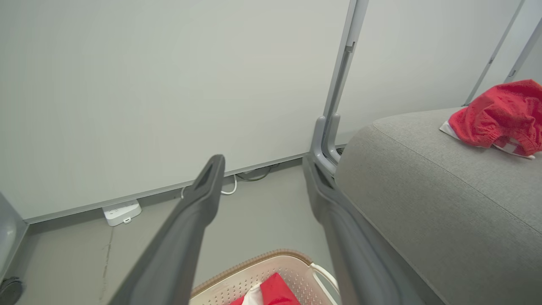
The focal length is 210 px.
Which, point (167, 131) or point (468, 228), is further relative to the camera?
point (167, 131)

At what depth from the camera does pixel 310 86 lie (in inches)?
27.16

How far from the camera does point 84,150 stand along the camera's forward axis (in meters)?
0.486

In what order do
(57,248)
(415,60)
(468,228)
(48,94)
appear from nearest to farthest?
(468,228), (48,94), (57,248), (415,60)

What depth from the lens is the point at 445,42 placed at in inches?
34.32

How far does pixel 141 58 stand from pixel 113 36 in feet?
0.201

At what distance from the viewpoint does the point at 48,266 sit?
19.09 inches

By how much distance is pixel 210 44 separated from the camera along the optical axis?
49.3 centimetres

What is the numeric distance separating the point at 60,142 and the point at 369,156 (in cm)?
73.7

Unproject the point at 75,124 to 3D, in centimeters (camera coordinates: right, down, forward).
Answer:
(-44.1, -4.9, 45.1)

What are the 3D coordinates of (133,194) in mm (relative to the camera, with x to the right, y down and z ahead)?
(-407, 143, 606)

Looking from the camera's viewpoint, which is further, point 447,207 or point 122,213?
point 122,213

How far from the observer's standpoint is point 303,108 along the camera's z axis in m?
0.726

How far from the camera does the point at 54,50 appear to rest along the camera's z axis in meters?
0.372

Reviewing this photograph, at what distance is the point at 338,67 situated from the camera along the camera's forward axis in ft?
2.309

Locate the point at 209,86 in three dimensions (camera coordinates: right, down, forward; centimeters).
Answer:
(-16.0, -15.9, 54.3)

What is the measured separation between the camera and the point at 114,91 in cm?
45.4

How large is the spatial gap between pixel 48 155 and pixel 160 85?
0.305 meters

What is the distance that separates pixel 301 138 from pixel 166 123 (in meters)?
0.473

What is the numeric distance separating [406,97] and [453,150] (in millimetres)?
656

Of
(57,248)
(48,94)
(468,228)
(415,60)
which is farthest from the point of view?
(415,60)

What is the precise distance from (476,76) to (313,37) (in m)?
1.219
